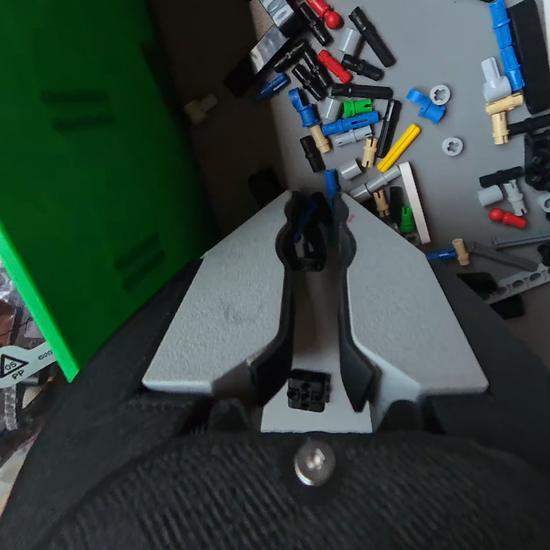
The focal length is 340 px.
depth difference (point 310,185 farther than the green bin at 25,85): 7.4 cm
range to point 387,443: 5.4 cm
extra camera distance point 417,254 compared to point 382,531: 4.5 cm
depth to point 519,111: 11.3 cm
